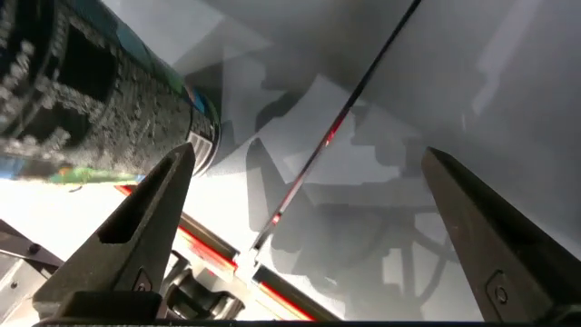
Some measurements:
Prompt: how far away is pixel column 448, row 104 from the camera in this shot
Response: The depth is 0.187 metres.

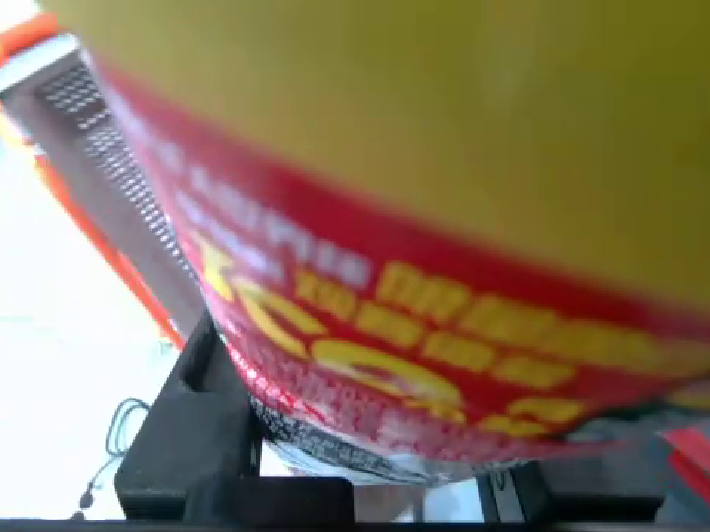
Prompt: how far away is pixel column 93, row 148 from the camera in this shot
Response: The depth is 0.468 metres.

